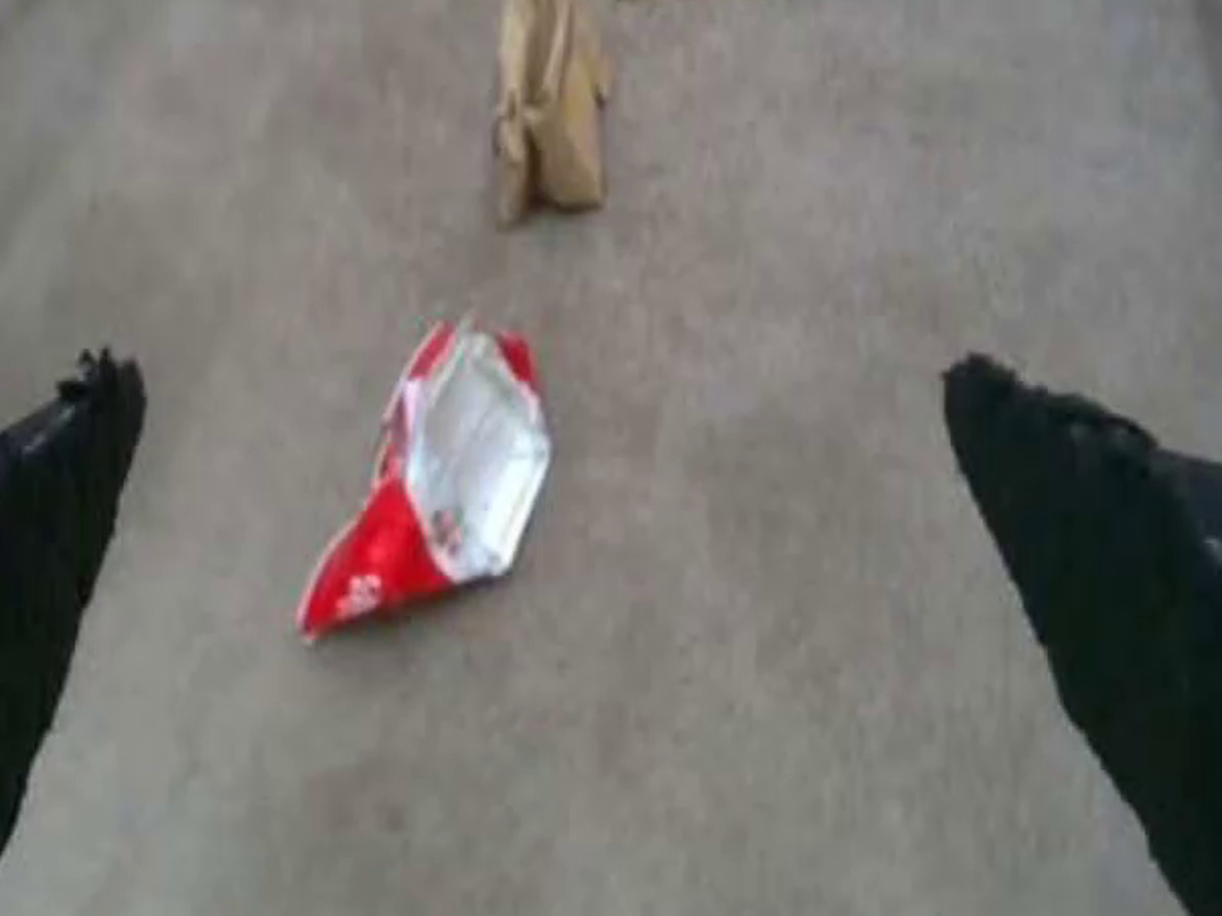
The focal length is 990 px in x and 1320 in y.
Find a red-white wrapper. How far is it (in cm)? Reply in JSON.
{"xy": [467, 450], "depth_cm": 48.8}
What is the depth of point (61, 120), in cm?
82.8
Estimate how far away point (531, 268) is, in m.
0.610
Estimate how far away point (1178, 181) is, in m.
0.544
